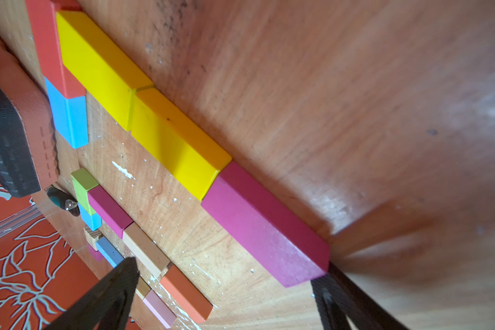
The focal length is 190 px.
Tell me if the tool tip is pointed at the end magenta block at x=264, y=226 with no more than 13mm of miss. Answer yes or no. no
